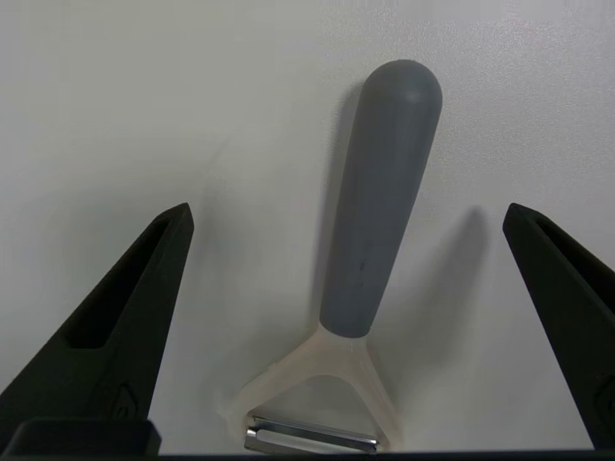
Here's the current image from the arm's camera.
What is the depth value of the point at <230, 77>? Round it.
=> Approx. 5 inches
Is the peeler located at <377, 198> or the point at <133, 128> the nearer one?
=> The peeler located at <377, 198>
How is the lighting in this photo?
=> The lighting is fairly dim and soft, with faint shadows on the surface.
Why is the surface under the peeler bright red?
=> It isn't red; it's pale grey or white.
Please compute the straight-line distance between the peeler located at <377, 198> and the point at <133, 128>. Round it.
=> Approx. 3 inches
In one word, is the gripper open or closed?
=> Open
